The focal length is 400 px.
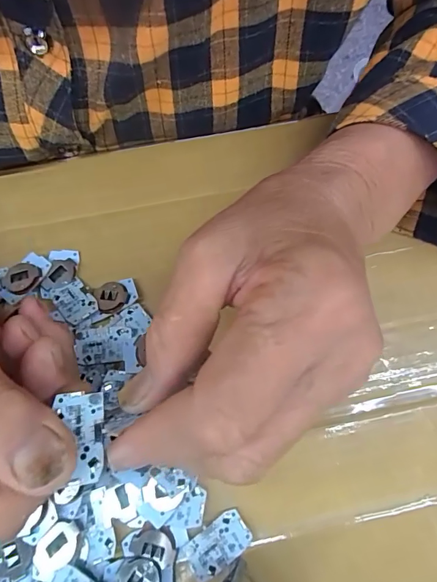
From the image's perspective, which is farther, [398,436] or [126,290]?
[126,290]

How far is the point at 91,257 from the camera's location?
0.240 m

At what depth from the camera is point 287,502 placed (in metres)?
0.200

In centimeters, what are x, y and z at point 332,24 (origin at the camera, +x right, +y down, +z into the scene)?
(6.1, -14.2, 19.5)

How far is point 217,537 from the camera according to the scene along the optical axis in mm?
193

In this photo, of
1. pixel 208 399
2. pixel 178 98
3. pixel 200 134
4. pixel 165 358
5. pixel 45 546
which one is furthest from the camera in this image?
pixel 200 134

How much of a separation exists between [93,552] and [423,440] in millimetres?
165

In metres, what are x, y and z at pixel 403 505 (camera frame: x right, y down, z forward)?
(0.089, 0.102, 0.194)

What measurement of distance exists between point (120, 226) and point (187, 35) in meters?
0.113

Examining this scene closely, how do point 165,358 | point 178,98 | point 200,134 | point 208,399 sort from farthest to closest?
point 200,134 → point 178,98 → point 165,358 → point 208,399

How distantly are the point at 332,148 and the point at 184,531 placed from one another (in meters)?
0.188

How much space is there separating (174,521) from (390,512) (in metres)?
0.102

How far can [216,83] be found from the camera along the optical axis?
22.1 centimetres

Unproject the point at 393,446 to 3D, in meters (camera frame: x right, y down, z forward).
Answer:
(0.088, 0.077, 0.201)

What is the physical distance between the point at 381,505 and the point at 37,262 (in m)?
0.221

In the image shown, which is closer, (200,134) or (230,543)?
(230,543)

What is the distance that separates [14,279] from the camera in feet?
0.749

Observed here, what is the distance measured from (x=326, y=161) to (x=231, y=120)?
108 millimetres

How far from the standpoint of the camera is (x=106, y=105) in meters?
0.218

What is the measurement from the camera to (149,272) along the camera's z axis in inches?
9.26

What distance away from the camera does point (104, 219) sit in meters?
0.247

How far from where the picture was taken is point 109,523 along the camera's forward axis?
197 mm

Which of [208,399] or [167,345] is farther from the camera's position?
[167,345]
